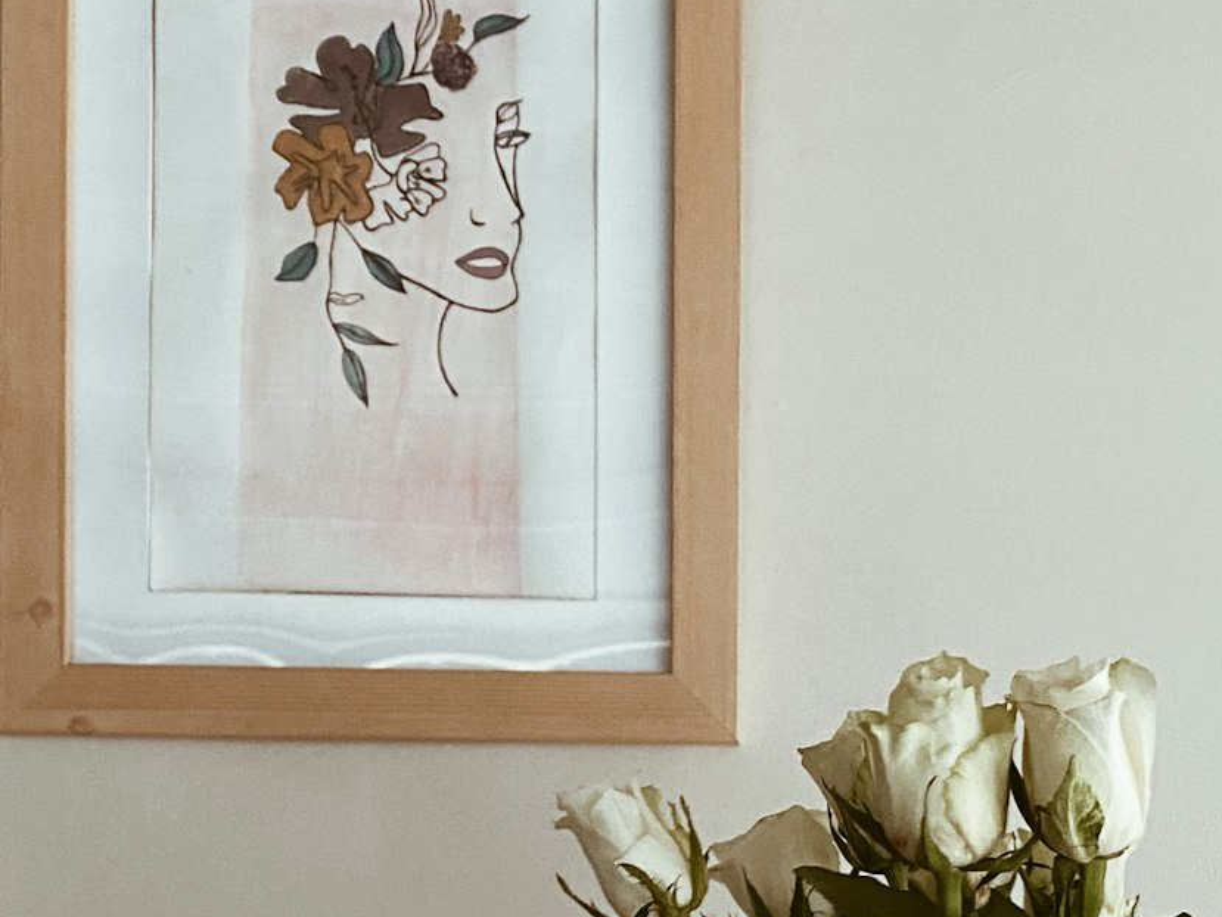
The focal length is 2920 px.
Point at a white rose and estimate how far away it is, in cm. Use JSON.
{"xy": [926, 764], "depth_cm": 90.1}
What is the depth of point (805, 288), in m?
1.211
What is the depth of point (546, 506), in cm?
120.5
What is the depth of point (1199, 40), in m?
1.220
